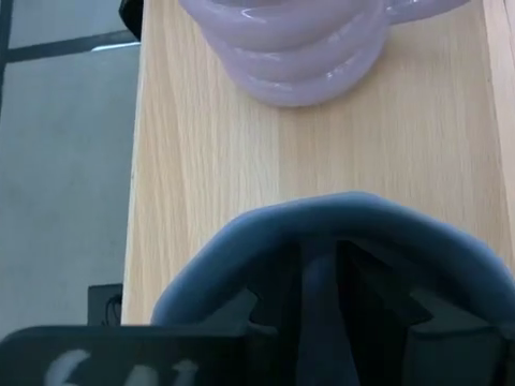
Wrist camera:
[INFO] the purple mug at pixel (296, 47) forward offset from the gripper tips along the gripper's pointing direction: 51 mm
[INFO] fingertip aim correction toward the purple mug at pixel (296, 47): 6 mm left and 64 mm up
